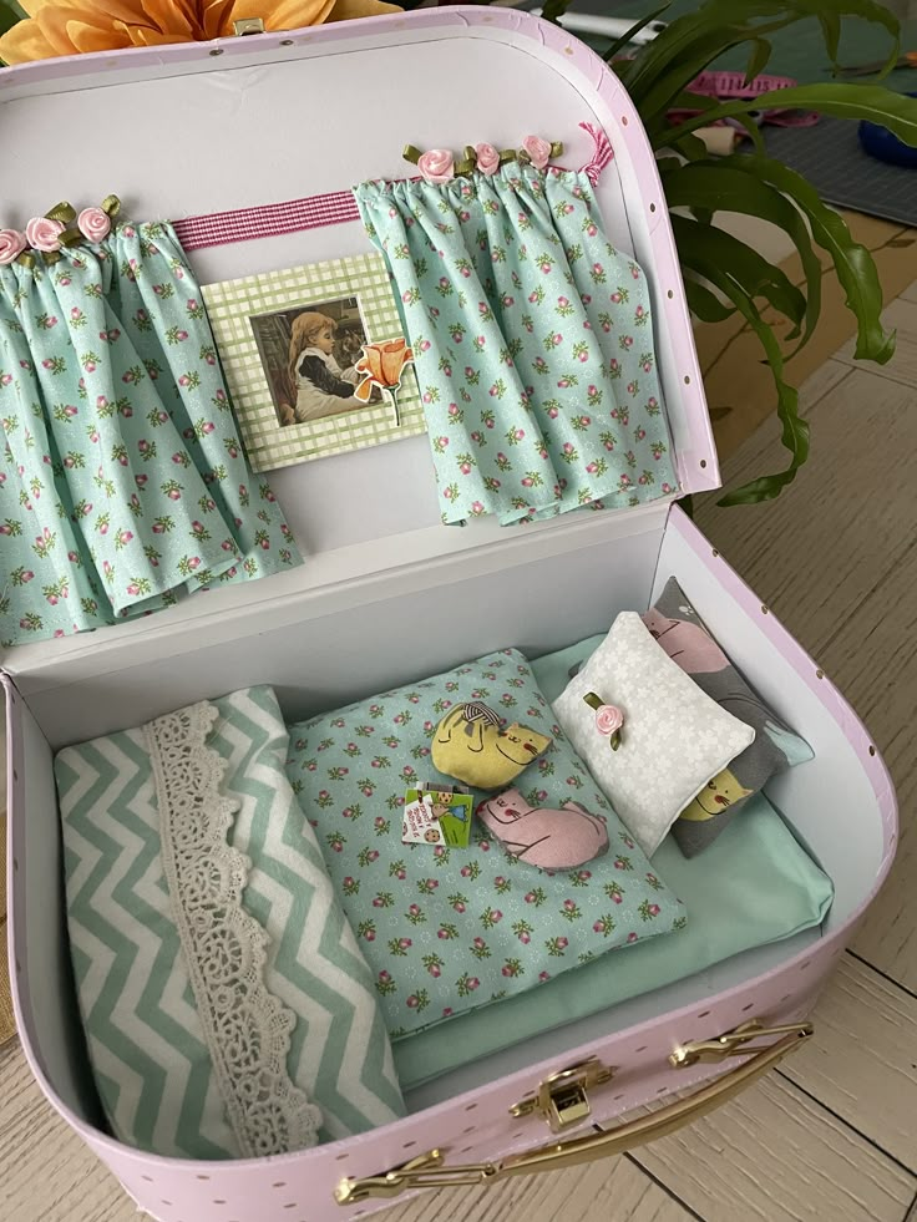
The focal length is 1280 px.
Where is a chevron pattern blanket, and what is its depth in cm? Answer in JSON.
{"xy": [216, 941], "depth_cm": 44.5}
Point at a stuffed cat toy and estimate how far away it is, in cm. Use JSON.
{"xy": [545, 831], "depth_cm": 47.4}
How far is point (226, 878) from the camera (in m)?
0.46
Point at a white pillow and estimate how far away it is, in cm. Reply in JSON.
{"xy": [648, 731], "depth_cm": 50.4}
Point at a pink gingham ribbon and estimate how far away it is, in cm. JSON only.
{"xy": [318, 209], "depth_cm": 46.3}
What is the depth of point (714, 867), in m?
0.49
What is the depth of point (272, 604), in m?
0.50
